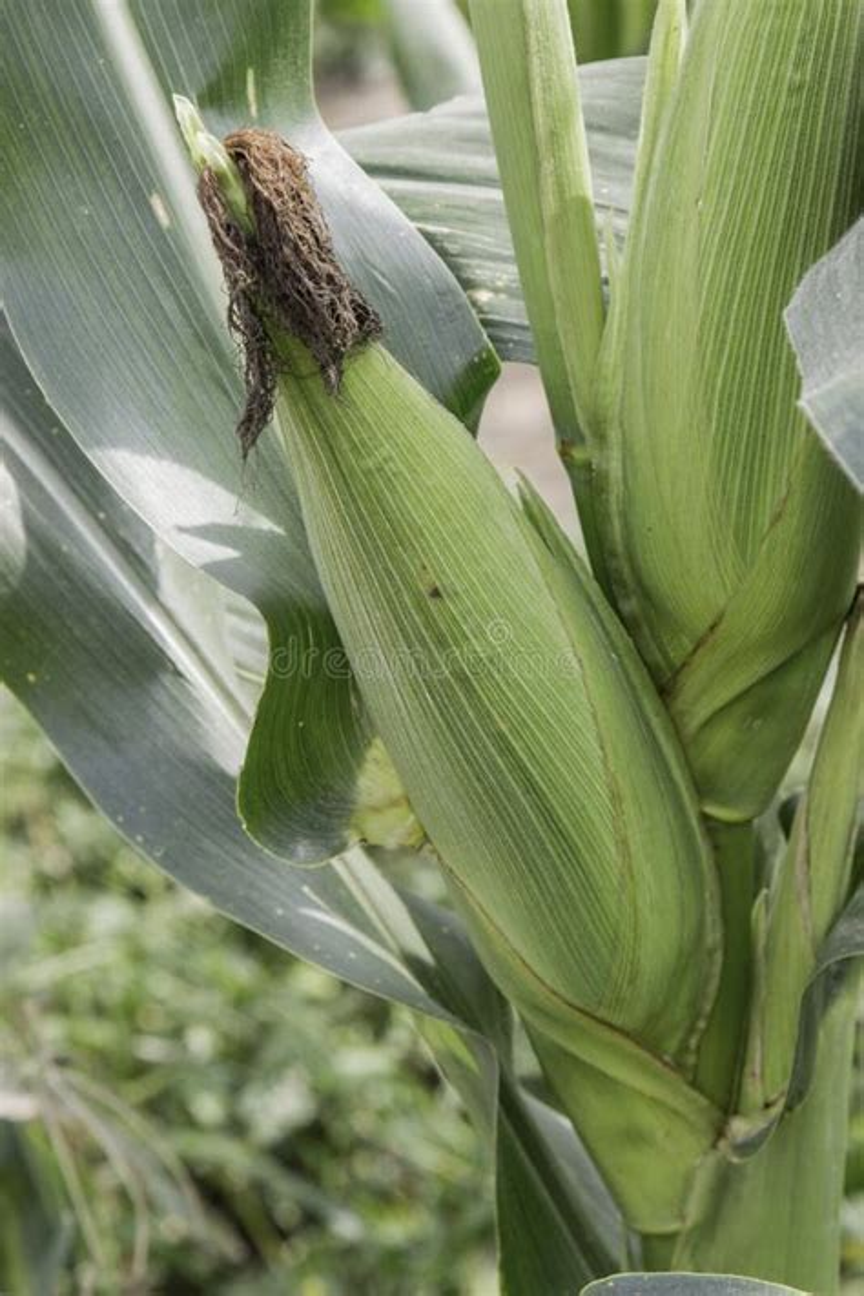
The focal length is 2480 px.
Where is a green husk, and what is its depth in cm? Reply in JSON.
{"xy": [504, 706], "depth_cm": 58.0}
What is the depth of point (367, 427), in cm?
55.8
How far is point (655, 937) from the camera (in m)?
0.606
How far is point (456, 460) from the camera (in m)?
0.572
